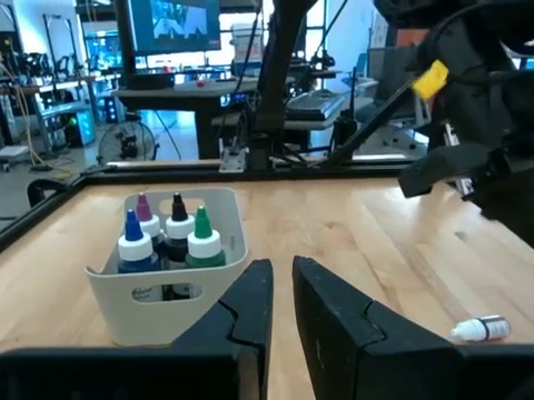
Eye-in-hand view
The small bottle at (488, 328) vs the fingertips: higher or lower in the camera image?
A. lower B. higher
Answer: A. lower
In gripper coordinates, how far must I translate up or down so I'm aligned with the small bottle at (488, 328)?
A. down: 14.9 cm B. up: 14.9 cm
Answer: A. down: 14.9 cm
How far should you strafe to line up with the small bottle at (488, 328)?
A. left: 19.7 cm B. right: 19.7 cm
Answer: B. right: 19.7 cm
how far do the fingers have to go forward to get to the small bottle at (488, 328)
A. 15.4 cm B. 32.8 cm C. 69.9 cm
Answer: A. 15.4 cm
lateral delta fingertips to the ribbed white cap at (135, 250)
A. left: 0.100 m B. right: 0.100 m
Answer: A. left: 0.100 m
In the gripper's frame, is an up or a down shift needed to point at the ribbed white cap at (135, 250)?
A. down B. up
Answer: A. down
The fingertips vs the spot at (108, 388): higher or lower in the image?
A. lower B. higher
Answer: B. higher
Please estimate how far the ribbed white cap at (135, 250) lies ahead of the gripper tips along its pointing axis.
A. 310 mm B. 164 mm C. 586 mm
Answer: B. 164 mm
